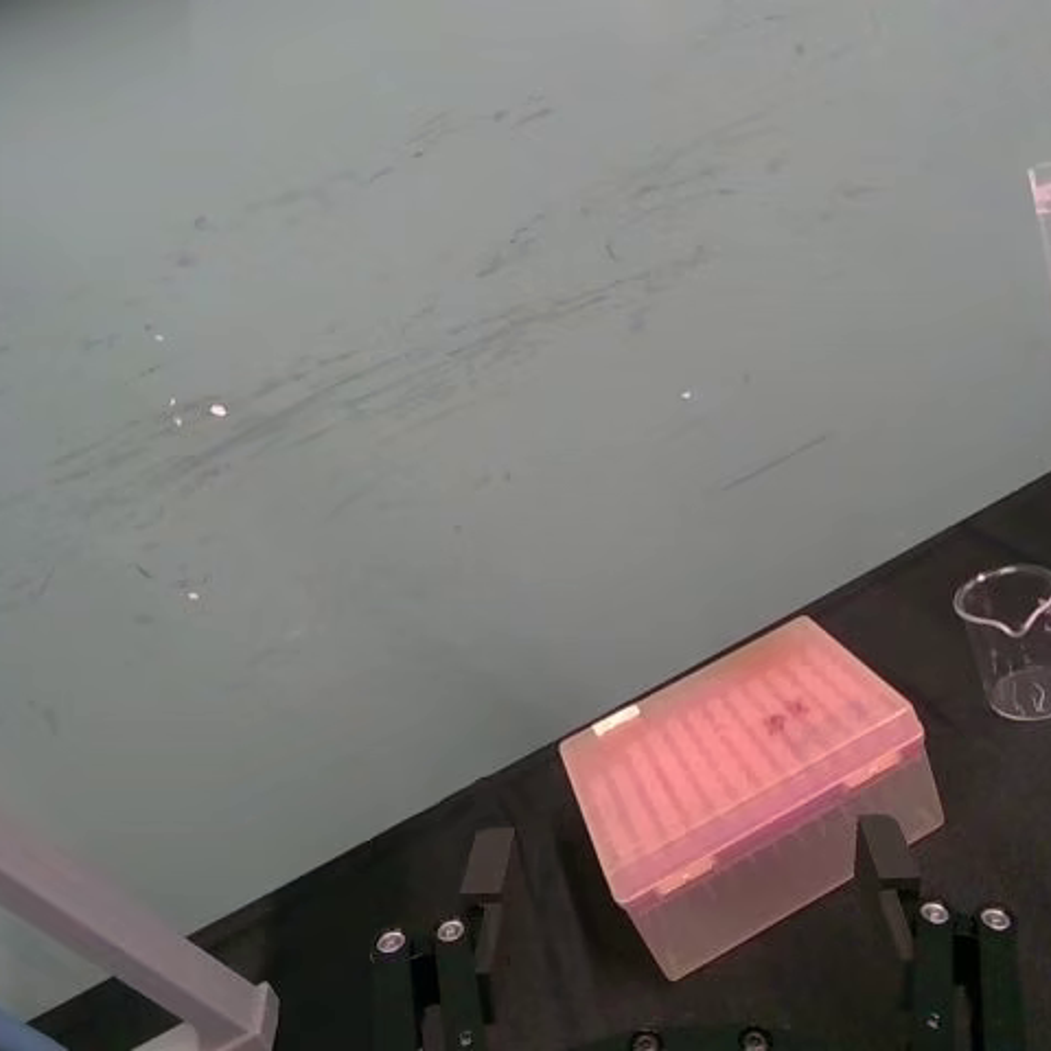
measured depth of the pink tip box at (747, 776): 29.6cm
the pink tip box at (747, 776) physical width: 11.5cm
